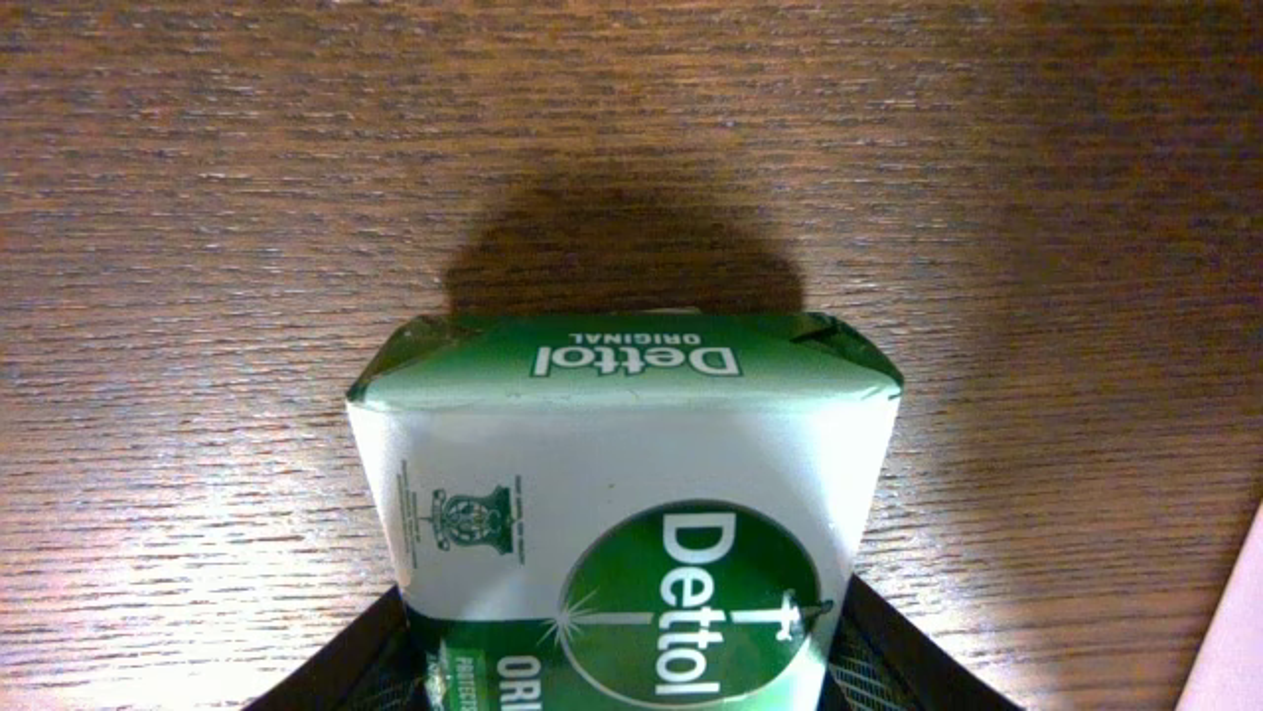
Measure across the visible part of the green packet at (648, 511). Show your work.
Physical size ~ 5.1 cm
Endpoints: (377, 511), (867, 511)
Apparent size = 867 - 377 = 490 px
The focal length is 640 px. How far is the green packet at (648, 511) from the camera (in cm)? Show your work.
Distance from the camera = focal length * physical size / apparent size = 640 * 5.1 / 490 = 6.7 cm
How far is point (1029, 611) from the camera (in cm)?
10.9
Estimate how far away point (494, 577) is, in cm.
6.7
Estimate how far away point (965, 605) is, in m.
0.108
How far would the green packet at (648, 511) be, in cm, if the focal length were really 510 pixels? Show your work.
Distance from the camera = focal length * physical size / apparent size = 510 * 5.1 / 490 = 5.3 cm
